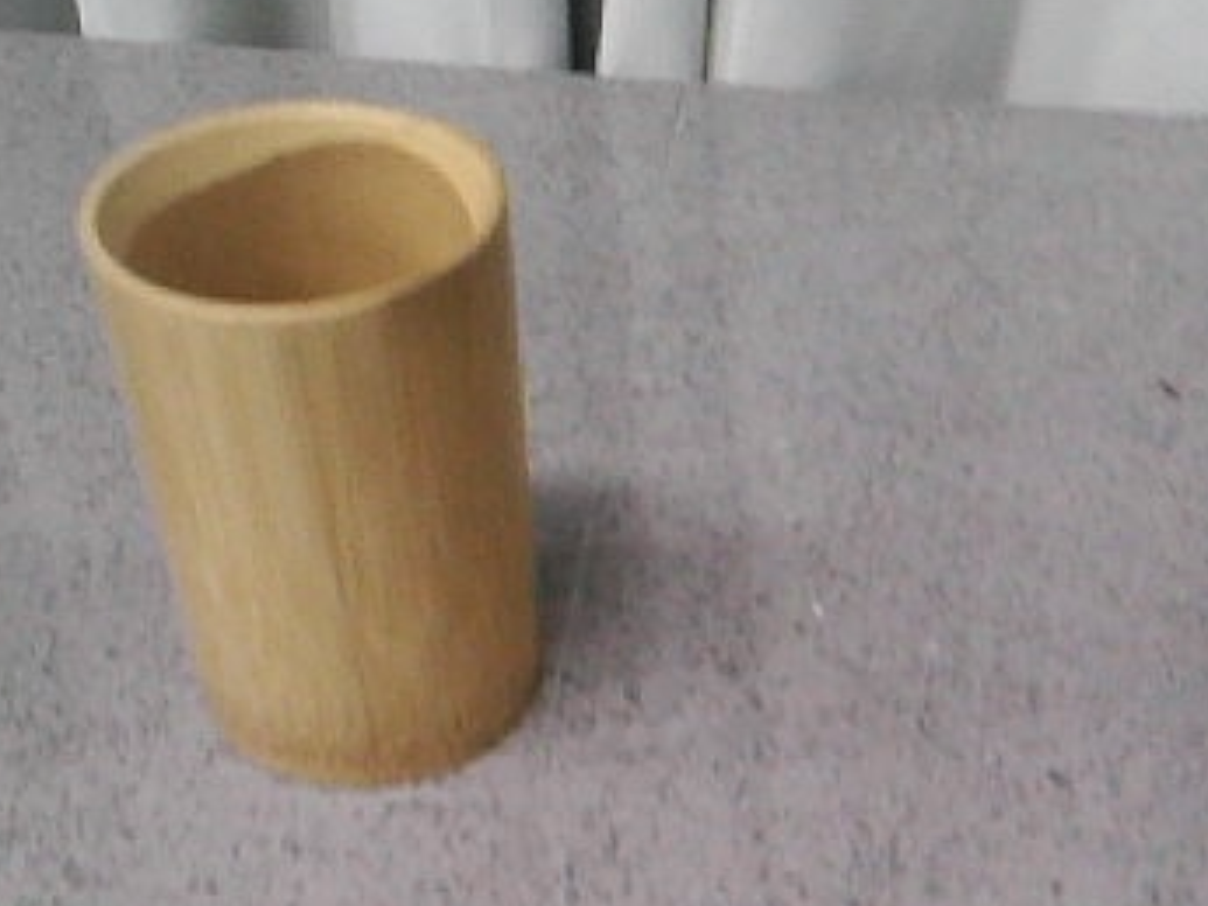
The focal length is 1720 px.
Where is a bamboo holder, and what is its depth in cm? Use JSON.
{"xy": [299, 264], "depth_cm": 37.7}
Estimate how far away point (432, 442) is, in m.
0.338
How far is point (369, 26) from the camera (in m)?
0.674
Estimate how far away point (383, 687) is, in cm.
37.5
